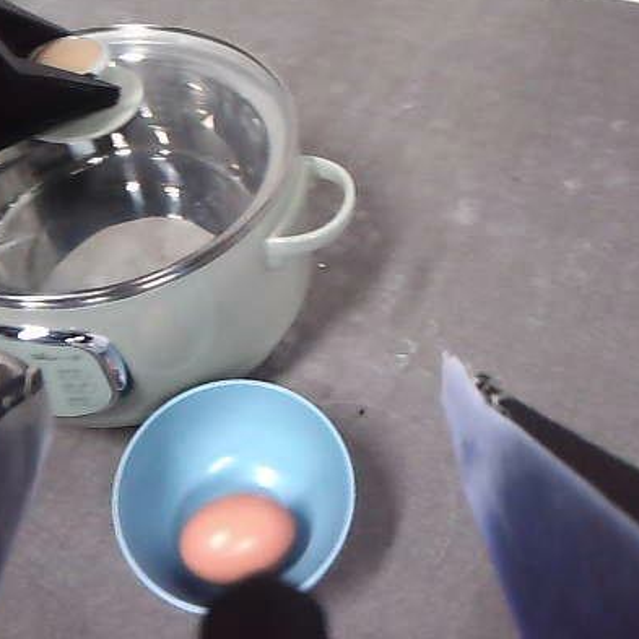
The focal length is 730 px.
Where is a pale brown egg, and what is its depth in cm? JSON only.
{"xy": [239, 537], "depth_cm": 36.5}
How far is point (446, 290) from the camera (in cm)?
50.2
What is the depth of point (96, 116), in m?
0.39
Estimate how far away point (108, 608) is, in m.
0.38
